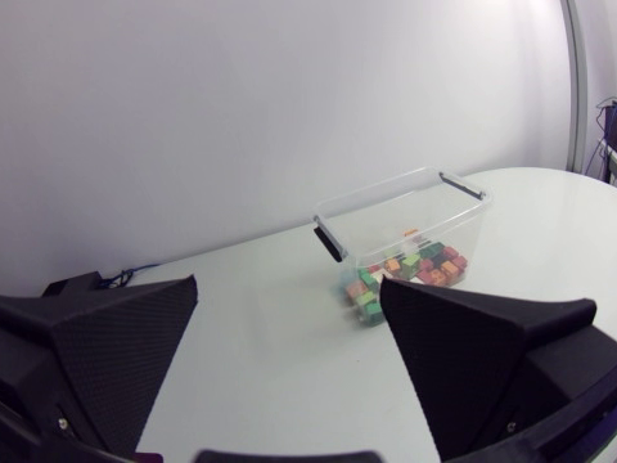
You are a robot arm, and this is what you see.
**please estimate depth for point (x=325, y=254)
No need to be exact. Reply in plain English.**
The depth of point (x=325, y=254) is 68 centimetres.

**please estimate depth for point (x=354, y=102)
No need to be exact. Reply in plain English.**
The depth of point (x=354, y=102) is 69 centimetres.

**please estimate depth for point (x=471, y=113)
No need to be exact. Reply in plain English.**
The depth of point (x=471, y=113) is 78 centimetres.

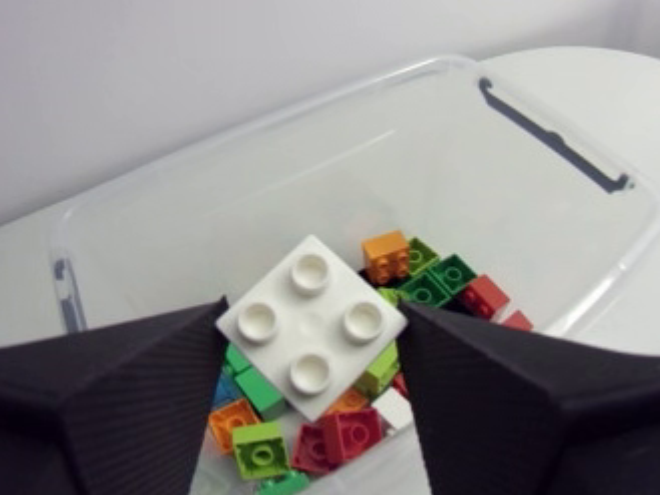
**please estimate depth for point (x=380, y=153)
No need to be exact. Reply in plain English.**
The depth of point (x=380, y=153) is 30 centimetres.

**please estimate depth for point (x=277, y=339)
No need to be exact. Reply in plain English.**
The depth of point (x=277, y=339) is 10 centimetres.

**please estimate depth for point (x=540, y=43)
No need to be exact. Reply in plain English.**
The depth of point (x=540, y=43) is 68 centimetres.

